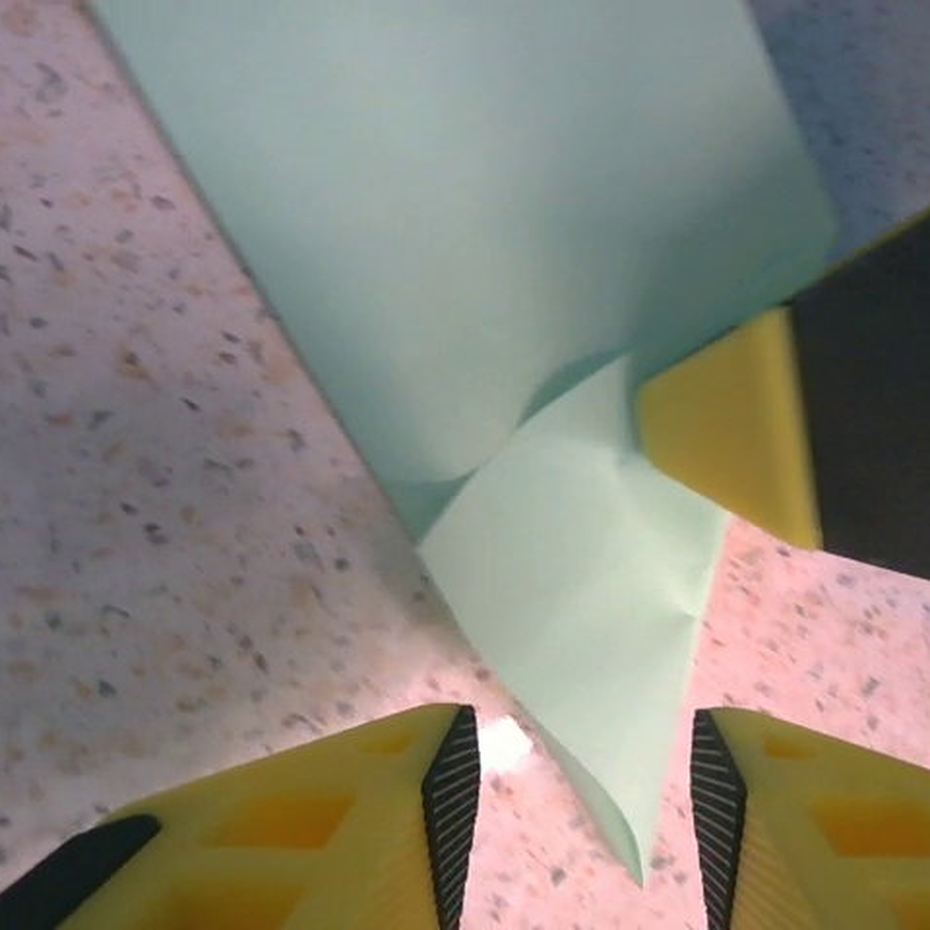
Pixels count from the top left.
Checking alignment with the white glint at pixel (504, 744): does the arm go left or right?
That's left.
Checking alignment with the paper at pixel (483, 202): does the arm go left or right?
That's left.
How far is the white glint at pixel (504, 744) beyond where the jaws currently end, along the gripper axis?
3.2 centimeters in the pointing direction.
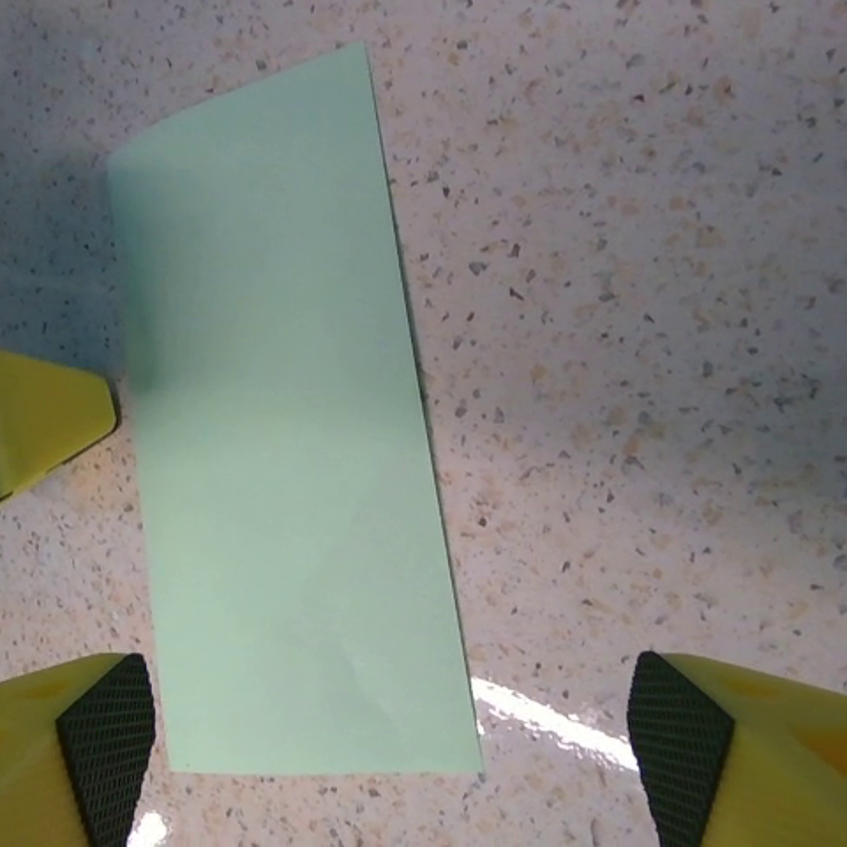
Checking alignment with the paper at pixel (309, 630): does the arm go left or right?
That's left.
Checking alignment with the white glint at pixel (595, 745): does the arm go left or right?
That's right.
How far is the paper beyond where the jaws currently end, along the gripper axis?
8.1 centimeters in the pointing direction.
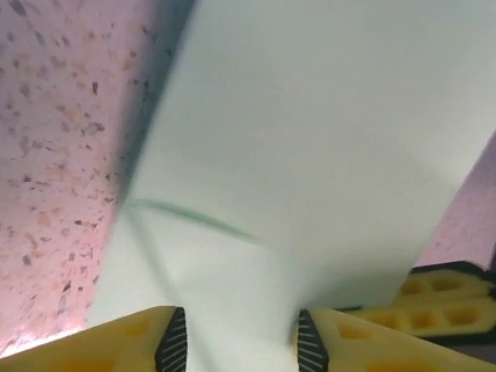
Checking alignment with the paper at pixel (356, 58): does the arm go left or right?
That's right.
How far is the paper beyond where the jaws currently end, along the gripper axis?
6.2 centimeters in the pointing direction.
